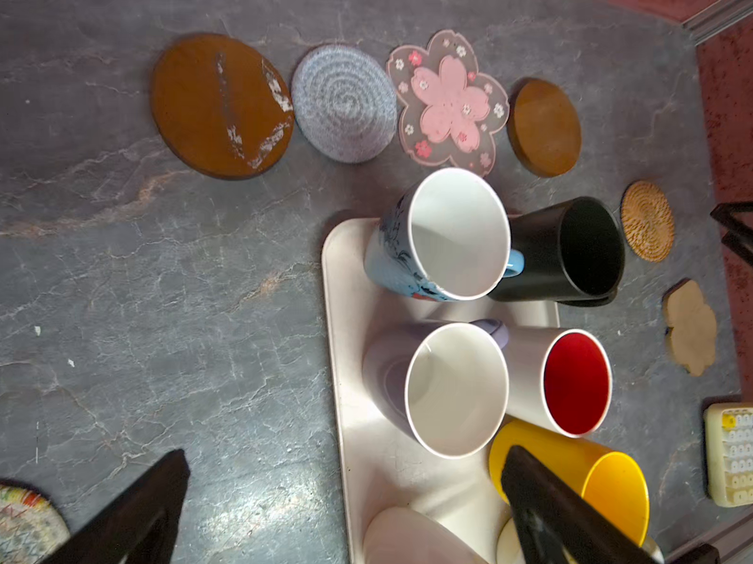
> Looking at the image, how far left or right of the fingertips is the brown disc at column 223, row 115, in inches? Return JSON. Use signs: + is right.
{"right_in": -3.9}
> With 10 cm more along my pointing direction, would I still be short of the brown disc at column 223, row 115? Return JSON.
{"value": true}
